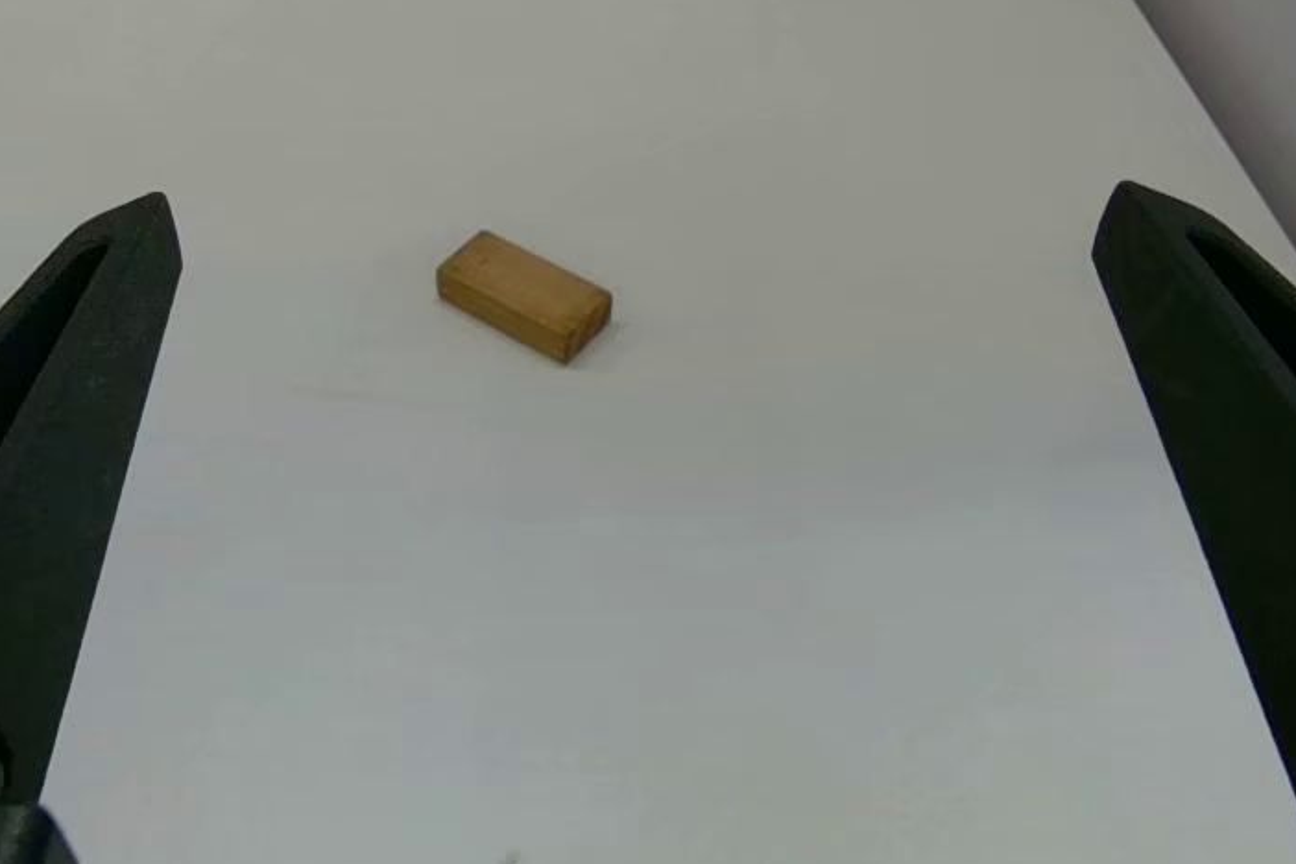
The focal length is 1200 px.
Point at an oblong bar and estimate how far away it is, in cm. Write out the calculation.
Position in the image: (523, 298)
Opposite edges: (447, 256), (598, 335)
Apparent span = √((598 − 447)² + (335 − 256)²) = 170 px
Physical span ≈ 6.0 cm
Depth = focal length × physical span ÷ apparent span = 1200 × 6.0 ÷ 170 = 42.4 cm
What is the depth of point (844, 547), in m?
0.336
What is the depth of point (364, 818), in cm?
28.0
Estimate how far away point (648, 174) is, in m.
0.471
